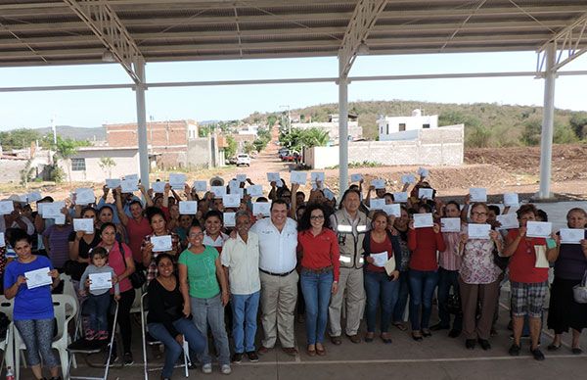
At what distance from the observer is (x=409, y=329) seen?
194 inches

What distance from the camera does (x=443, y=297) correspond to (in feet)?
15.8

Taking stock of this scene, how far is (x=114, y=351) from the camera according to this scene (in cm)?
429

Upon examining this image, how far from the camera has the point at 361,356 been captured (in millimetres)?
4293

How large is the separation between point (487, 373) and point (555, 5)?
10654 mm

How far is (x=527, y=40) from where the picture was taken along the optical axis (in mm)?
12672

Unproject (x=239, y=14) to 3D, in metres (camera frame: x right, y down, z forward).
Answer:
(-1.33, -4.31, 10.46)

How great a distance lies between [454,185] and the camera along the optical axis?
23906mm

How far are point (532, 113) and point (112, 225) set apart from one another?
292 ft

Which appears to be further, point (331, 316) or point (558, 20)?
point (558, 20)

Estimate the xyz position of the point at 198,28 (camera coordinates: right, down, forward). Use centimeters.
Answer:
(-246, -416, 1102)

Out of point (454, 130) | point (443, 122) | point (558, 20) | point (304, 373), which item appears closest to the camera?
point (304, 373)

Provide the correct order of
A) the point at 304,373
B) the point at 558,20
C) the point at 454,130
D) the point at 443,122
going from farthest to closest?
the point at 443,122, the point at 454,130, the point at 558,20, the point at 304,373

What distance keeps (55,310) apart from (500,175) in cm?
2647

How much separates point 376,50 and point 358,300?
972 cm

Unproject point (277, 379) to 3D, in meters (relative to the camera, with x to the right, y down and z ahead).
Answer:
(-0.15, 1.73, 3.89)

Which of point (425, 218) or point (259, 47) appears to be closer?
point (425, 218)

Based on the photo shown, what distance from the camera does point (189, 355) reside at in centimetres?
412

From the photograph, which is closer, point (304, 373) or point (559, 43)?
point (304, 373)

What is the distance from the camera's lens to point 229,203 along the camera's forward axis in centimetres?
523

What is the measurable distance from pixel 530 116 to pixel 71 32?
79.0 meters

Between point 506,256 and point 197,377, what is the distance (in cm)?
322

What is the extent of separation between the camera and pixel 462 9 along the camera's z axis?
34.8 ft
